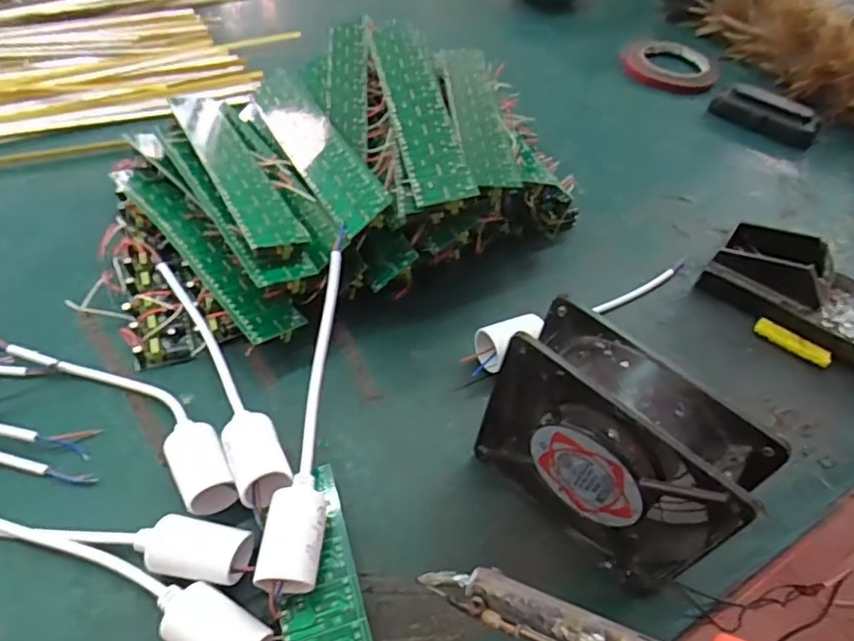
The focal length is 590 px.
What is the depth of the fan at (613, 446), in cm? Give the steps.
Edge pixels: (506, 350), (755, 519)
Real span ~ 15.3 cm
Apparent span = sqrt((755 - 506)**2 + (519 - 350)**2) = 301 px
Depth = focal length * real span / apparent span = 590 * 15.3 / 301 = 30.0 cm
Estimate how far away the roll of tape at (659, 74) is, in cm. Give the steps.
Edge pixels: (620, 54), (718, 77)
Real span ~ 12.2 cm
Apparent span = sqrt((718 - 620)**2 + (77 - 54)**2) = 101 px
Depth = focal length * real span / apparent span = 590 * 12.2 / 101 = 71.3 cm
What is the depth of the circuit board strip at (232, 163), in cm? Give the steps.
Edge pixels: (187, 96), (286, 246)
Real span ~ 12.5 cm
Apparent span = sqrt((286 - 187)**2 + (246 - 96)**2) = 180 px
Depth = focal length * real span / apparent span = 590 * 12.5 / 180 = 41.0 cm
